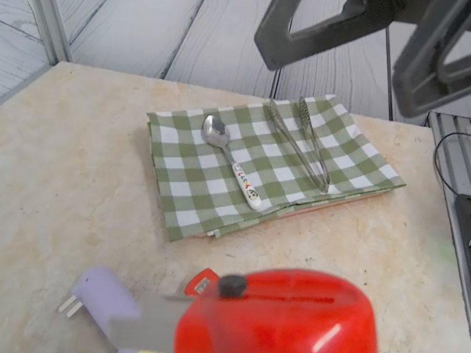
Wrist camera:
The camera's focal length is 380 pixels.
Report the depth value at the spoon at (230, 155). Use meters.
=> Approximately 0.525 m.
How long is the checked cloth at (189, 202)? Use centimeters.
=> 31.1 cm, roughly.
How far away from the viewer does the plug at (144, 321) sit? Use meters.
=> Roughly 0.331 m from the viewpoint.
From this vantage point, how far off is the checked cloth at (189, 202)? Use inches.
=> It's about 18.1 in away.
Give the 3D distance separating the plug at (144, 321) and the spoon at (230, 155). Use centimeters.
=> Estimated: 24.3 cm.
